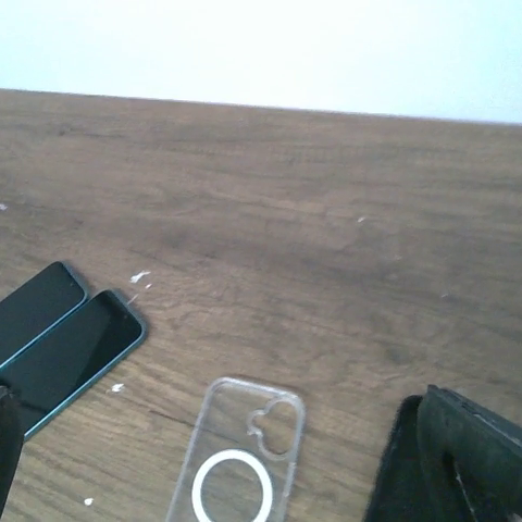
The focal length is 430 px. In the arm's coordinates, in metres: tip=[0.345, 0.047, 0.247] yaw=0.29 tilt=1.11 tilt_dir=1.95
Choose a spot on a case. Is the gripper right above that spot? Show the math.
Case: pixel (240, 461)
Going straight down, the gripper lands: below the picture
Gap right in the picture ≈ -0.023 m
Gap up in the picture ≈ 0.045 m
Picture right, in the arm's axes = (cos(yaw), sin(yaw)) = (cos(0.29), sin(0.29)) = (0.958, 0.286)
Picture up, in the arm's axes = (-sin(yaw), cos(yaw)) = (-0.286, 0.958)
Move = gap right × picture right + gap up × picture up = -0.023 × (0.958, 0.286) + 0.045 × (-0.286, 0.958) = (-0.035, 0.037) m
Goal = tip + move = (0.345, 0.047) + (-0.035, 0.037) = (0.310, 0.084) m
Distance to move = √((-0.035)² + 0.037²) = 0.051 m
Lined up (within 0.02 m)? 0.051 ≥ 0.02, so no
